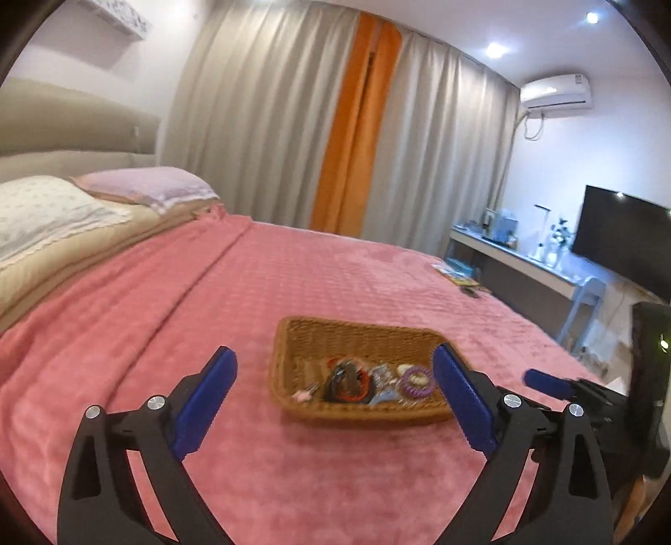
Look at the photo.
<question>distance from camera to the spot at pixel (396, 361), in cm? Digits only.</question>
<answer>41.4</answer>
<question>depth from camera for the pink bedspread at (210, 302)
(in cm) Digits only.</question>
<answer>47.4</answer>
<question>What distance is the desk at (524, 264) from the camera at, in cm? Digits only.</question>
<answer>131.5</answer>
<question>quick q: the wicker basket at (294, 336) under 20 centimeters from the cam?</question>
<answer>No</answer>
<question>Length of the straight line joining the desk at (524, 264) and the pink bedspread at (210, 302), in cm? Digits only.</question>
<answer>168.0</answer>
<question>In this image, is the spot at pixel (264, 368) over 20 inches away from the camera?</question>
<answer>No</answer>
